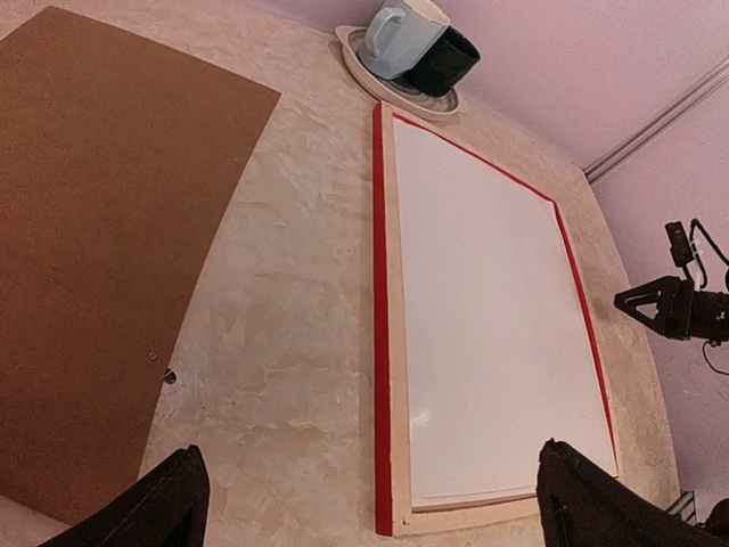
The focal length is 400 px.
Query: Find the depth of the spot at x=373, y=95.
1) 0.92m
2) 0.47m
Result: 2)
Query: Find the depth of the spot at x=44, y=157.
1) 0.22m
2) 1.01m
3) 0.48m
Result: 1)
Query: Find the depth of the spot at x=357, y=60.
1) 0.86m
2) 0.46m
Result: 2)
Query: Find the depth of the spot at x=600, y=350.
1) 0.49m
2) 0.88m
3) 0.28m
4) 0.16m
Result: 1)
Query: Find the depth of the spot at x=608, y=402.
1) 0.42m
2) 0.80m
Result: 1)
